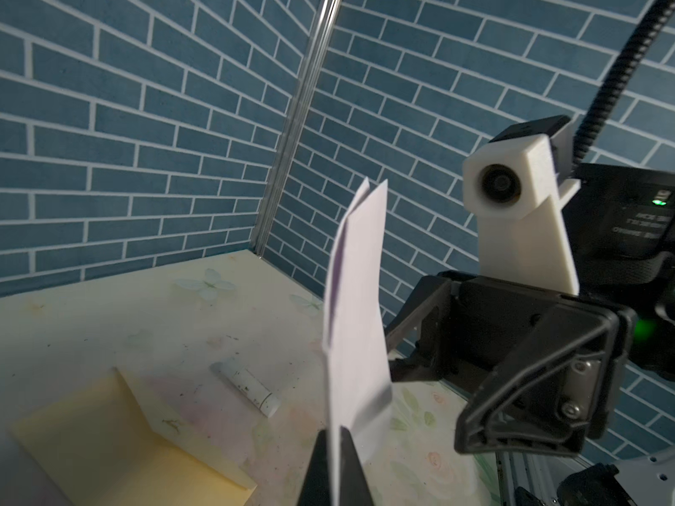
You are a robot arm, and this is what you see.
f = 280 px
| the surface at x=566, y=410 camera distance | 12.9 cm |
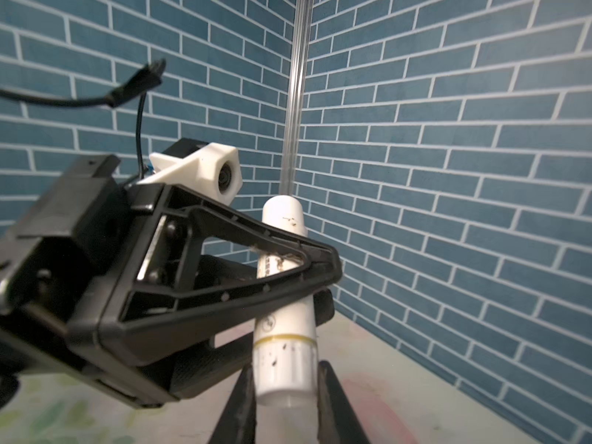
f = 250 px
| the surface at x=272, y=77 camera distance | 72.0 cm |
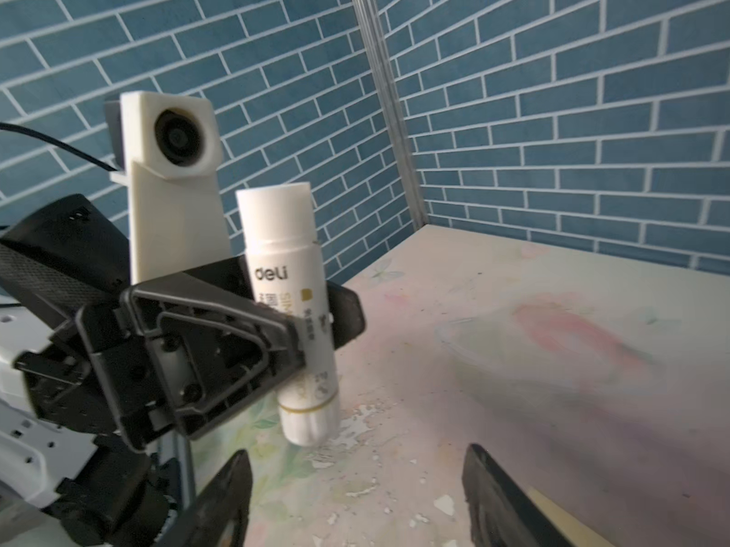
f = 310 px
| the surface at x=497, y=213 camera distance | 70.5 cm |
